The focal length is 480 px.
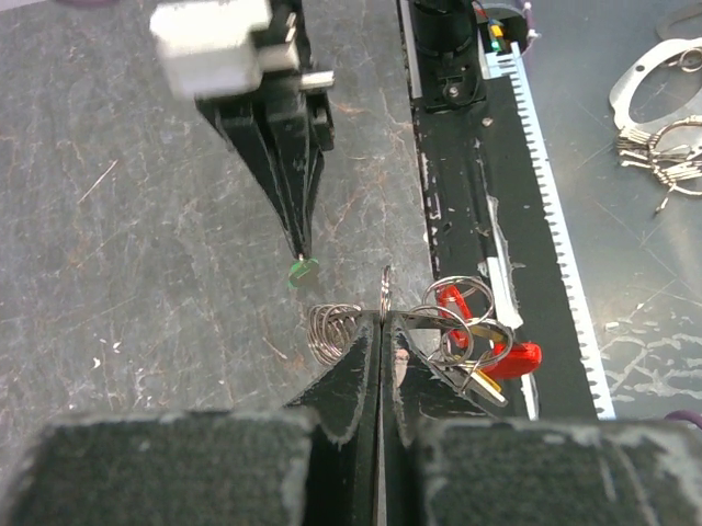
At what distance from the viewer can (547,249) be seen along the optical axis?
0.431 metres

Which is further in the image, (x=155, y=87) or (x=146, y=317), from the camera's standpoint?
(x=155, y=87)

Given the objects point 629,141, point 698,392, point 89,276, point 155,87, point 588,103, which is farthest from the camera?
point 155,87

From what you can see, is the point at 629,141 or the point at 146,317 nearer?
the point at 629,141

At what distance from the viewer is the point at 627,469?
0.030 m

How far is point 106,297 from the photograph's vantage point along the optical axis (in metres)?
0.529

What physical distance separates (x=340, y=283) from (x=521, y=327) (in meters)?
0.176

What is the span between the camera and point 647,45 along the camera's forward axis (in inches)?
19.53

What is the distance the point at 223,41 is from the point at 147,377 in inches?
14.64

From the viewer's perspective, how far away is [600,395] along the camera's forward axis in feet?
1.225

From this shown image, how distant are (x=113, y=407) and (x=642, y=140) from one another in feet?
1.904

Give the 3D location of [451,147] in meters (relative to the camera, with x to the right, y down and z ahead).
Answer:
(0.108, -0.124, 0.502)

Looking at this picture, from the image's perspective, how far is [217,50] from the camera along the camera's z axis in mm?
210

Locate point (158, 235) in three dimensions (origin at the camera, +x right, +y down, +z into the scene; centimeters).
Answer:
(-21.4, -3.1, 54.7)

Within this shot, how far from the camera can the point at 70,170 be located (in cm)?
61.9

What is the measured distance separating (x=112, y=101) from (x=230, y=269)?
32.8cm

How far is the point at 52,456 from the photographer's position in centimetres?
3.4

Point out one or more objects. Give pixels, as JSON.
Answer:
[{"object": "red key", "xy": [513, 358]}, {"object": "keyring", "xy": [330, 329]}, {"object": "yellow key", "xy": [491, 382]}, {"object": "red strap", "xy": [453, 298]}]
